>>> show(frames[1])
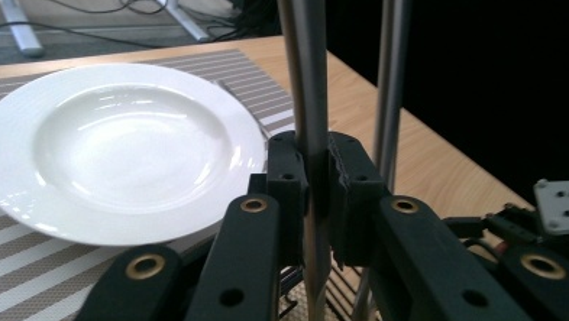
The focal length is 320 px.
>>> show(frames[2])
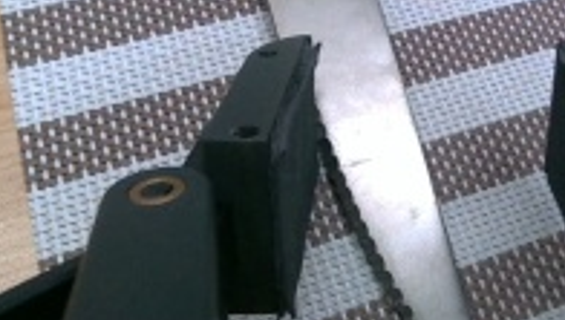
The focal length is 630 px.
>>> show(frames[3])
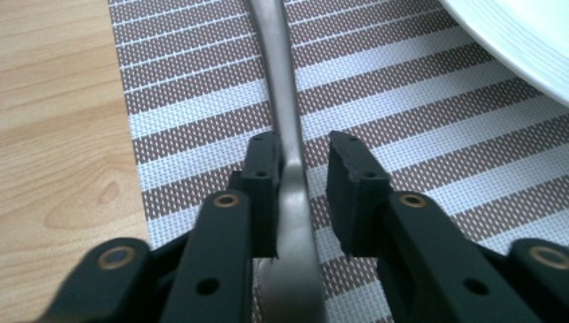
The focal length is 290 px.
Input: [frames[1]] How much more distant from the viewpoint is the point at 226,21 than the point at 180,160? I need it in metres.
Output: 1.73
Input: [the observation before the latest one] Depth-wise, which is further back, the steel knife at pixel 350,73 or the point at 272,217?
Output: steel knife at pixel 350,73
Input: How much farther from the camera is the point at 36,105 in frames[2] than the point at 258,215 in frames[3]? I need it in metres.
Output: 0.04
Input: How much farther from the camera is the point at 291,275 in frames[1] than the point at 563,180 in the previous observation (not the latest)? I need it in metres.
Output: 0.16
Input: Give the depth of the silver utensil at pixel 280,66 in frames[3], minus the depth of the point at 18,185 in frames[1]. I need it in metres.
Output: -0.09
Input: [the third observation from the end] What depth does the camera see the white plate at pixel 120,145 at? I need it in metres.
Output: 0.28
